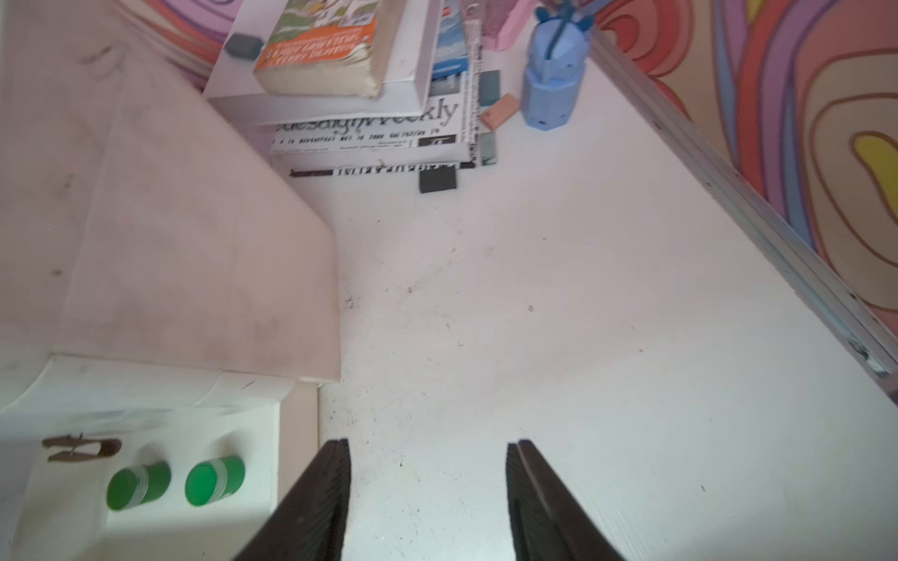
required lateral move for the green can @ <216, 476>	left
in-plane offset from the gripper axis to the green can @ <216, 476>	left by 8.0in, then down by 7.6in
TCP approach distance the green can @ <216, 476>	4.7in
